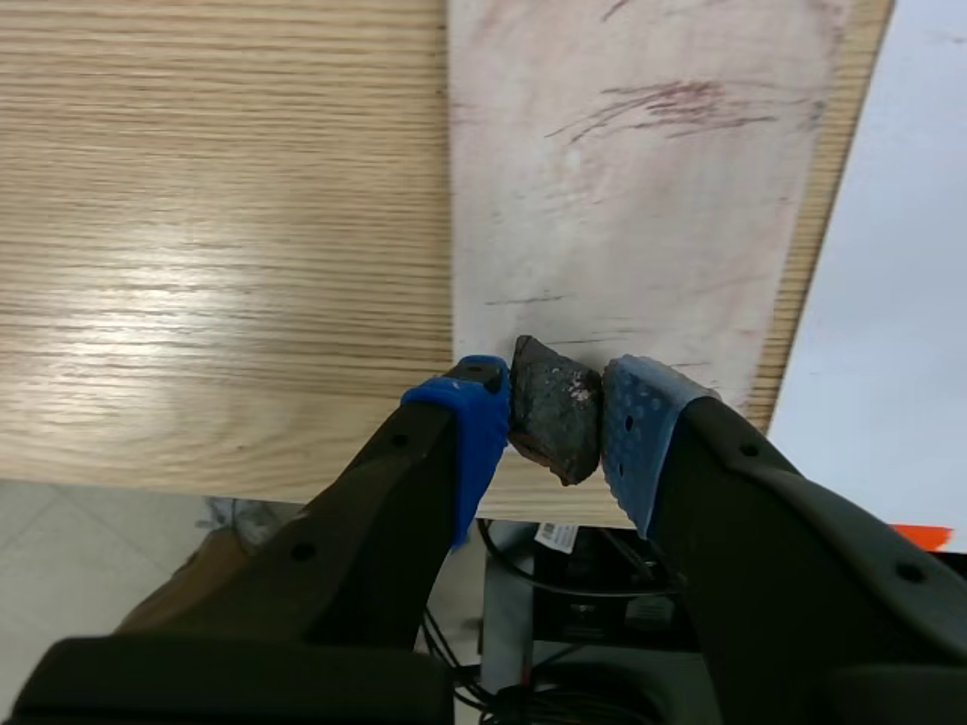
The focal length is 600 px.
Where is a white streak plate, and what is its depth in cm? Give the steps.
Position in the image: (633, 227)
Edges: (454, 203), (800, 203)
Size in the image = 800 - 454 = 346 px
Real size ≈ 6.1 cm
Distance = focal length · real size / size in the image = 600 · 6.1 / 346 = 10.6 cm
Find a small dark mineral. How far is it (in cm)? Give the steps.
Position in the image: (549, 401)
Edges: (511, 409), (600, 412)
Size in the image = √((600 - 511)² + (412 - 409)²) = 89 px
Real size ≈ 2.2 cm
Distance = focal length · real size / size in the image = 600 · 2.2 / 89 = 14.8 cm
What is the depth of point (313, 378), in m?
0.14
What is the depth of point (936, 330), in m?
0.12
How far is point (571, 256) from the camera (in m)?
0.11
